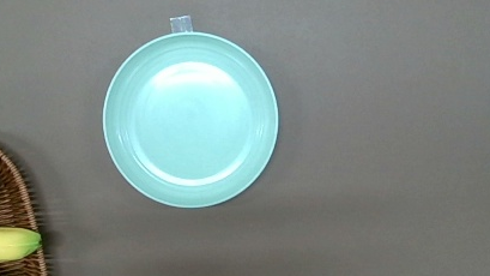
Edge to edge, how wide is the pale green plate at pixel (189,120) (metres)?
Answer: 0.199
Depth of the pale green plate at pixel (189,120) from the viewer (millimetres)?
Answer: 543
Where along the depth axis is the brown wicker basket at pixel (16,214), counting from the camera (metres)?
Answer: 0.550
